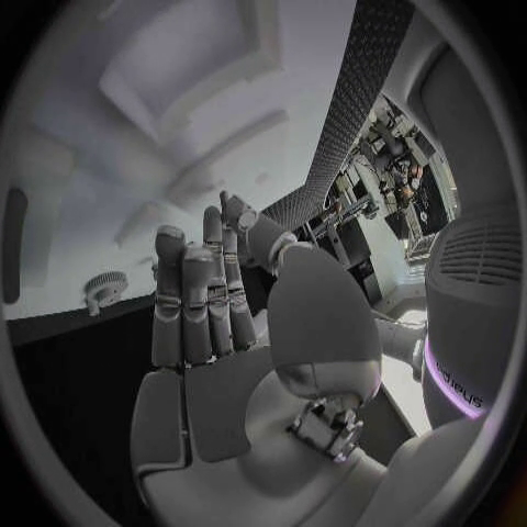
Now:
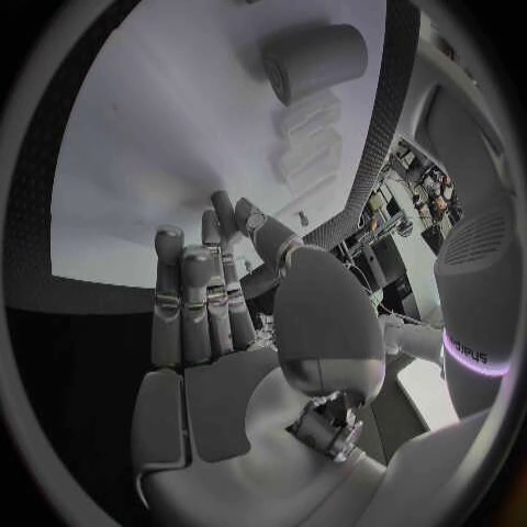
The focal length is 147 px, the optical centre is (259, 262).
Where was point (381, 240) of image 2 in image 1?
[346, 223]
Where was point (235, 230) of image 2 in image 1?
moved
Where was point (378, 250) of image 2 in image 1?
[342, 232]
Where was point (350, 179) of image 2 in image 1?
[316, 134]
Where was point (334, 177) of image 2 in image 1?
[284, 118]
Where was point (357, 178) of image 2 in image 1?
[327, 136]
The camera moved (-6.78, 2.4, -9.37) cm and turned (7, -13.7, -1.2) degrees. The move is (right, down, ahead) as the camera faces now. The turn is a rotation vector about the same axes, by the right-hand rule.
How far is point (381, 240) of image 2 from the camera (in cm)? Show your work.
In image 1: (346, 223)
Lens distortion: too large to triangulate
Depth ≈ 110.3 cm
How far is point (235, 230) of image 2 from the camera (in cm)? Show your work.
In image 1: it moved, so can't triangulate
Depth ≈ 11.1 cm
